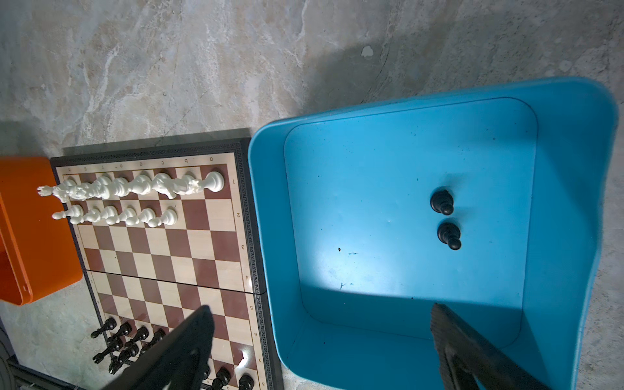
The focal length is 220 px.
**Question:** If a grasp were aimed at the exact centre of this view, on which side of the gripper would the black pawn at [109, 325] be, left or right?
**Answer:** Left

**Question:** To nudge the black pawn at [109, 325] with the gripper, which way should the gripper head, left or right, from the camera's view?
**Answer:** Left

